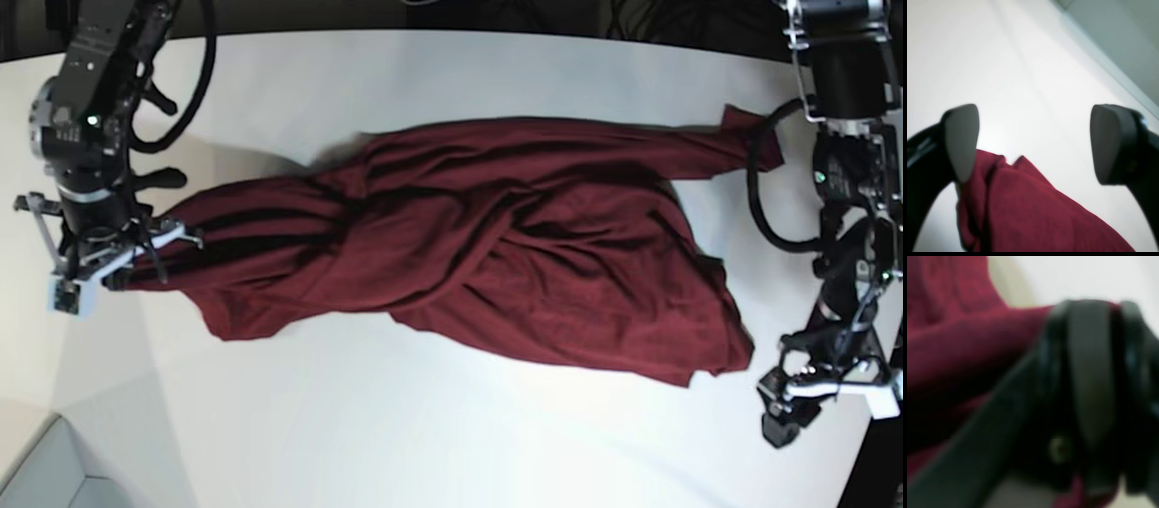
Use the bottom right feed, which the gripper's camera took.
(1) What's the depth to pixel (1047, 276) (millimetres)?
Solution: 267mm
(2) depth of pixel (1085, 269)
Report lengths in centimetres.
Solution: 26.7cm
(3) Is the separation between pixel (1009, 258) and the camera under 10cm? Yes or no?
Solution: no
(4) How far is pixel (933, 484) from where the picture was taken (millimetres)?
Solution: 70mm
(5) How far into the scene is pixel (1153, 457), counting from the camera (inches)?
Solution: 3.5in
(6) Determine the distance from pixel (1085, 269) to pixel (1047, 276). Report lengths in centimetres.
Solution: 2.3cm
